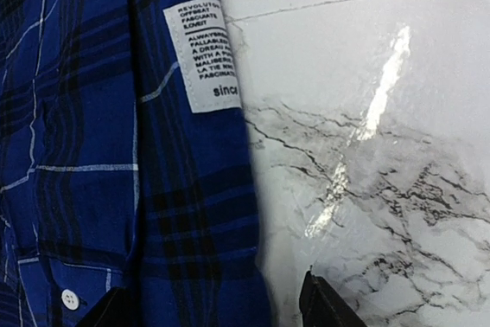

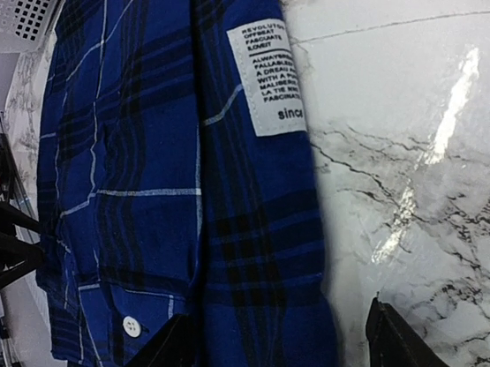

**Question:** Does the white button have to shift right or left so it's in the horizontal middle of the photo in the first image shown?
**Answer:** right

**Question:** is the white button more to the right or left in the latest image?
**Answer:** left

